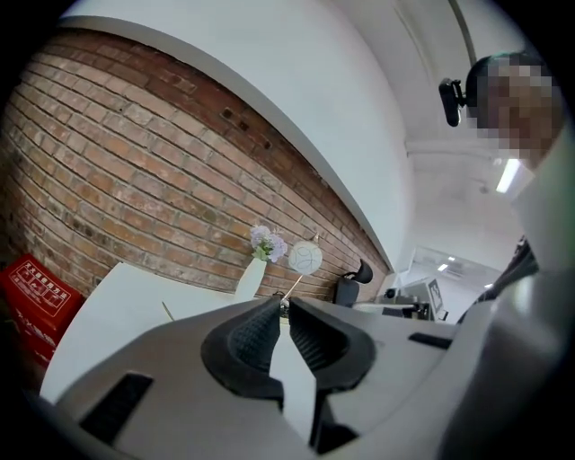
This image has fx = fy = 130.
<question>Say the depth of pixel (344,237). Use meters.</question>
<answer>Approx. 0.972 m.</answer>
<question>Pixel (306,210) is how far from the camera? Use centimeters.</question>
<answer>Approx. 69.5 cm.</answer>
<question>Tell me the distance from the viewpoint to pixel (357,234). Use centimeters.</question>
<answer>Approx. 107.7 cm.</answer>
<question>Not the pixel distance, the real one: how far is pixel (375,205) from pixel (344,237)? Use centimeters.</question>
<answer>Approx. 33.9 cm.</answer>
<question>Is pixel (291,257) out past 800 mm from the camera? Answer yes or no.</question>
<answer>No.</answer>
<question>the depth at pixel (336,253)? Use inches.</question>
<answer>Approx. 37.6 in.</answer>
